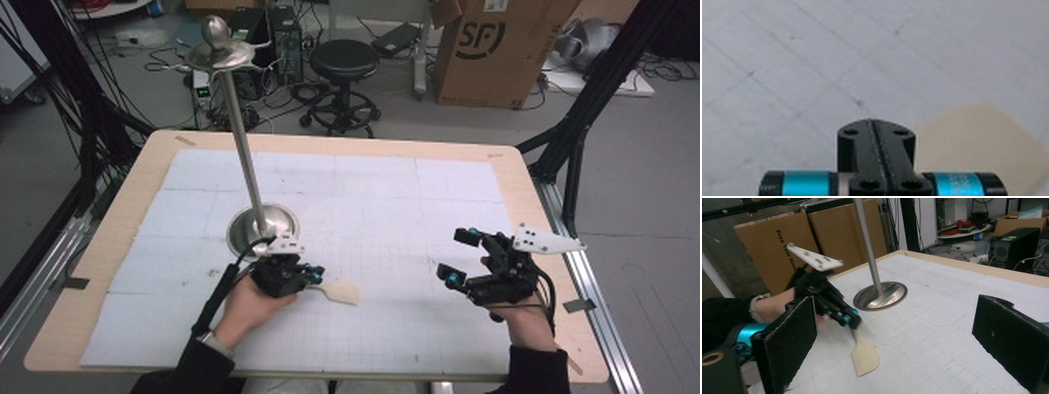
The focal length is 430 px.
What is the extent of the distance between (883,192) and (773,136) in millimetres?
80

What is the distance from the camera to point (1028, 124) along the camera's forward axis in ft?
0.568

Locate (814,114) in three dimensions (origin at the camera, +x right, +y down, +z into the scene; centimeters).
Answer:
(-2.2, 0.6, 15.0)

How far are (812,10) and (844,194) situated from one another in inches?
4.86

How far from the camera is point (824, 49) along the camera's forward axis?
0.554 feet

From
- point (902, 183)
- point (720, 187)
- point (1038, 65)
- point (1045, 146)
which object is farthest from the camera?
point (1038, 65)

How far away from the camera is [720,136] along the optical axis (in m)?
0.135

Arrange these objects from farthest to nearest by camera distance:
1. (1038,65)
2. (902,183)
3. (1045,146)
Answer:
(1038,65), (1045,146), (902,183)

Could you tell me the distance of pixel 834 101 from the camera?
155 millimetres

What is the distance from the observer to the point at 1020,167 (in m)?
0.159

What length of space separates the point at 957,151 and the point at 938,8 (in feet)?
0.247

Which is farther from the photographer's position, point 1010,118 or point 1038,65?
point 1038,65

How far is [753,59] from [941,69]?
0.075 m

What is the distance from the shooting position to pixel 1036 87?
0.187 m

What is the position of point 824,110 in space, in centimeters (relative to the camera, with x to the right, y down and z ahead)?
(-1.8, 0.5, 15.2)

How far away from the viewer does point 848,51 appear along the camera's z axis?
17.2 centimetres

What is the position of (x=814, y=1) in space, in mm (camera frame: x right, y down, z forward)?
(-26, -41, 184)

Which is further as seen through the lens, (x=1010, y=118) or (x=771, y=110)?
(x=1010, y=118)

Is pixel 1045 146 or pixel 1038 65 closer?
pixel 1045 146

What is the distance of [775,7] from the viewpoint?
0.176m

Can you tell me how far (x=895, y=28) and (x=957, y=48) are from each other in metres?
0.028

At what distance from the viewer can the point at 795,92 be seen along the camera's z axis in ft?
0.501
